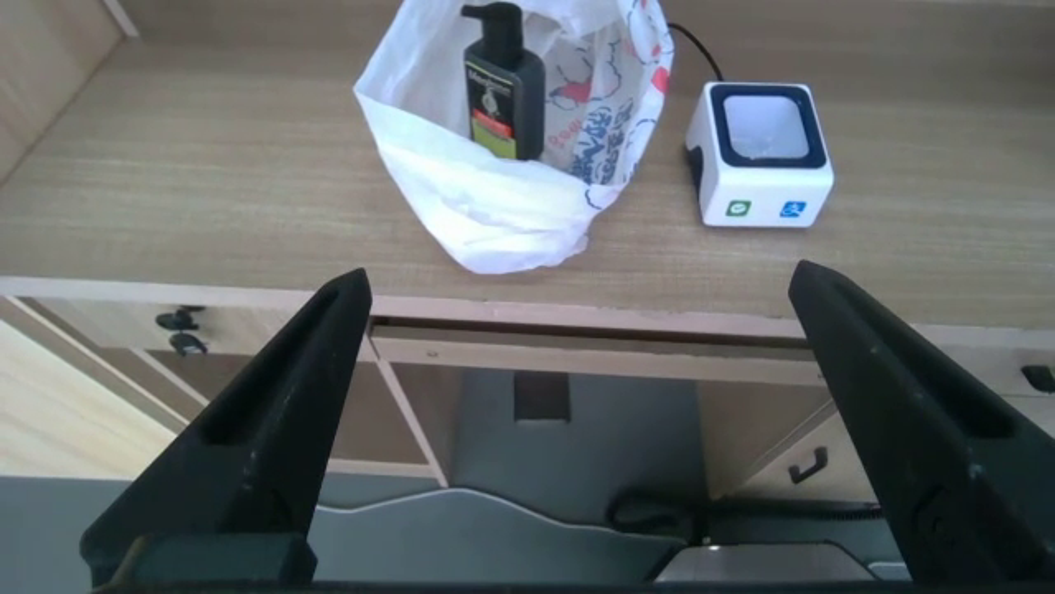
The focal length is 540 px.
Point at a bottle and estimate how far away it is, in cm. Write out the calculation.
Position in the image: (503, 66)
Edges: (467, 83), (545, 79)
Size in the image = √((545 - 467)² + (83 - 79)²) = 78 px
True size ≈ 6.2 cm
Depth = focal length × true size / size in the image = 540 × 6.2 / 78 = 42.9 cm
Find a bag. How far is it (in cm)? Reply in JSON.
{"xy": [506, 212], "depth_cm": 38.6}
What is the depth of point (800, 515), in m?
1.005
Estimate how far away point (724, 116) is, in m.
0.437
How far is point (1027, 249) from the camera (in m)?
0.452
